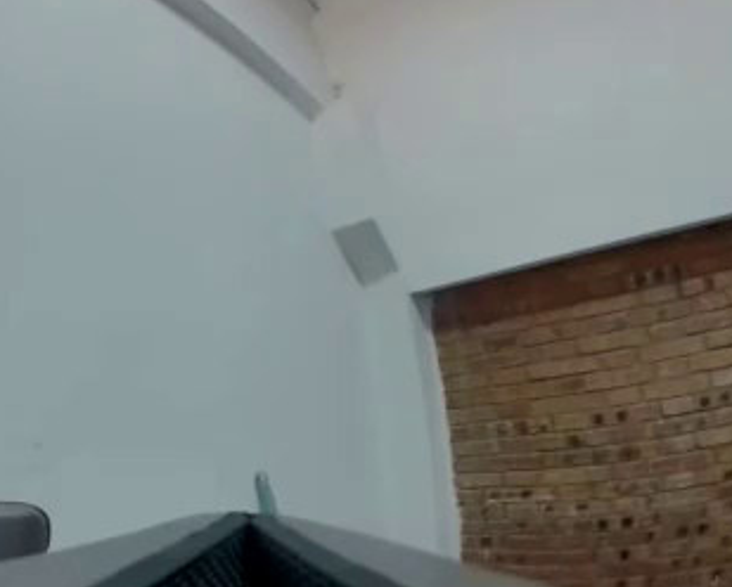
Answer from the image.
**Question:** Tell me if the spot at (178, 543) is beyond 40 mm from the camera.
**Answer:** yes

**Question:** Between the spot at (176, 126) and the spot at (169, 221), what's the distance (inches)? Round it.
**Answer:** about 9 in

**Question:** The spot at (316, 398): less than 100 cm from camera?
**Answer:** yes

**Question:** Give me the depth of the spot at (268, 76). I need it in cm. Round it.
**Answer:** about 103 cm

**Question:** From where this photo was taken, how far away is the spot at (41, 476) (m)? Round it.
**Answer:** about 0.26 m

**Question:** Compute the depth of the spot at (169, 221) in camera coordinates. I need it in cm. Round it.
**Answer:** about 55 cm

